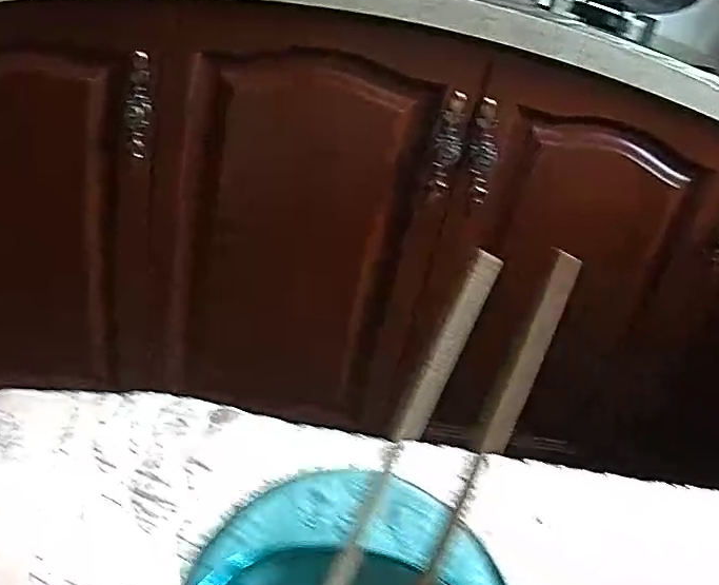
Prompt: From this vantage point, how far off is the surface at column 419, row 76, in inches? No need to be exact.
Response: Approximately 31 in.

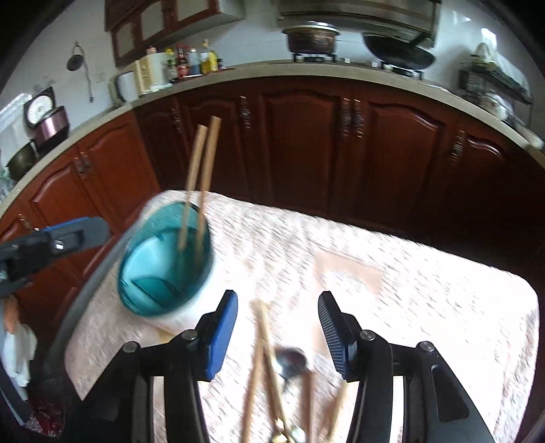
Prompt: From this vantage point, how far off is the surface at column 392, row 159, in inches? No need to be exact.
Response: Approximately 27 in.

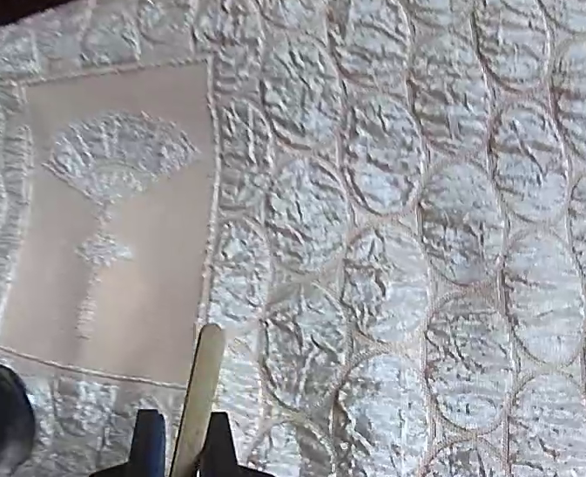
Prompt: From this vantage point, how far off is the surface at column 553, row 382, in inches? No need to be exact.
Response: Approximately 6 in.

